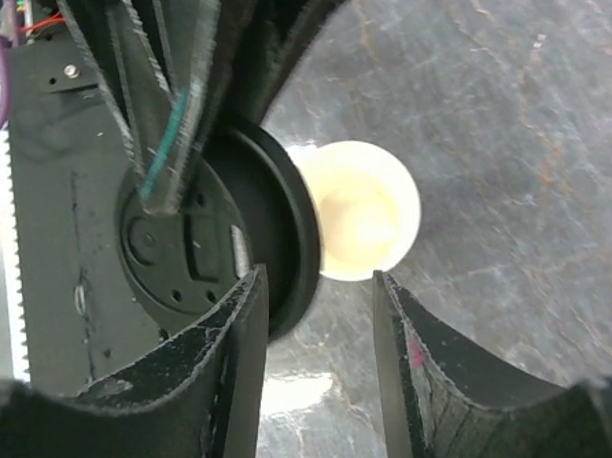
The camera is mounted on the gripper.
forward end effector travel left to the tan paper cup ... 16.6 cm
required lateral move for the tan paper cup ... Right
